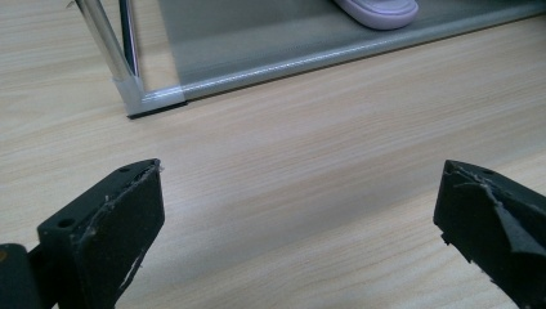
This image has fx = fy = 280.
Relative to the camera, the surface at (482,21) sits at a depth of 228 millimeters.
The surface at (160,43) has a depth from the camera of 220 millimeters.
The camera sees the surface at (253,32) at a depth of 224 millimeters.
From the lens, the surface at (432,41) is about 224 millimeters away.
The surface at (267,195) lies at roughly 146 millimeters from the camera.
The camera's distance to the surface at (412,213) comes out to 141 millimeters.
